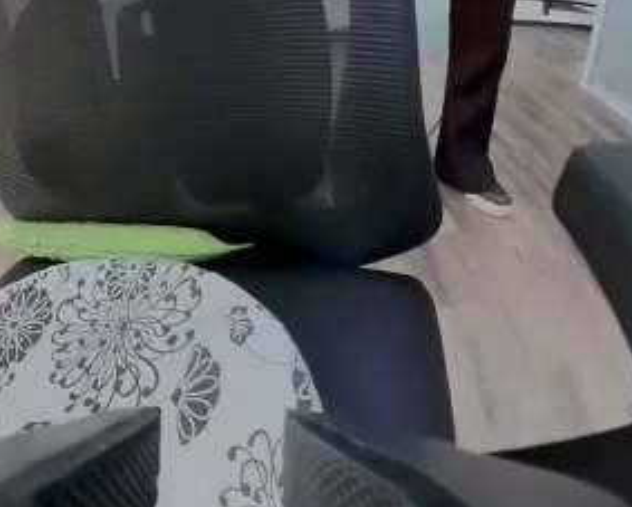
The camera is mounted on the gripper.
### How far from the camera would you say the cushion at 101,342 is? A rough figure will do. Spell it out.
twenty-four centimetres

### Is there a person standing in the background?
Yes, someone's leg and shoe can be seen in the background.

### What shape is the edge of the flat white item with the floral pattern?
Its visible edge is curved, like part of a circle.

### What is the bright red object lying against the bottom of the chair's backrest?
The object lying there is bright green, not red, and it looks flat with a pointed end.

### What's the camera depth reading for the spot at 278,476? A rough figure will do. Spell it out.
sixteen centimetres

